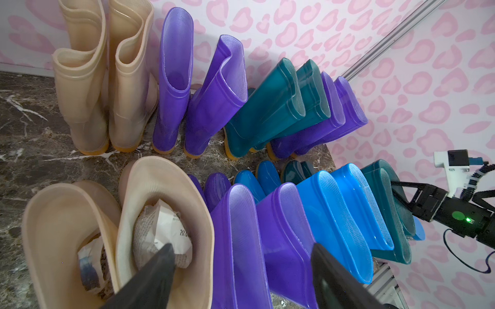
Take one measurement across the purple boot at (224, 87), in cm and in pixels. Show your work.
True span: about 28.3 cm
Endpoints: (192, 157), (243, 47)
Span in the image = sqrt((243 - 192)^2 + (157 - 47)^2) = 121 px
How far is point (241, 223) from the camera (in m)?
0.219
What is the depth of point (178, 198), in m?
0.220
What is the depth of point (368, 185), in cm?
35.6
